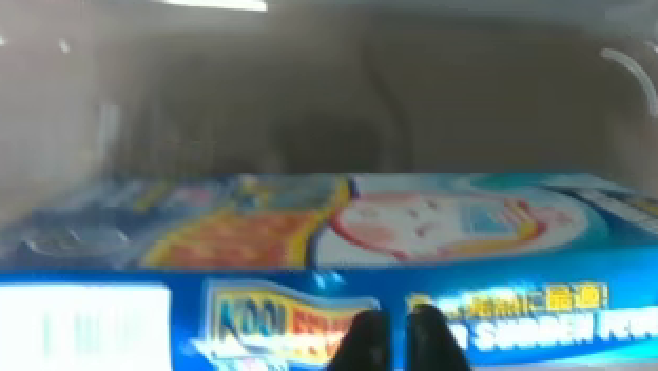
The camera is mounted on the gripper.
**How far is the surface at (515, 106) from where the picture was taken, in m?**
Approximately 0.245 m.

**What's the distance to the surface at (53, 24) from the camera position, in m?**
Its depth is about 0.240 m.

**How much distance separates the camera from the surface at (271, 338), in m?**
Around 0.145 m.

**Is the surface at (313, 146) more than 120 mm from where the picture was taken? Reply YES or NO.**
YES

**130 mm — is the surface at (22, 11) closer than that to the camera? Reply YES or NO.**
NO

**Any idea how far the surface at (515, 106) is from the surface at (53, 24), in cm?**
That's roughly 16.5 cm.

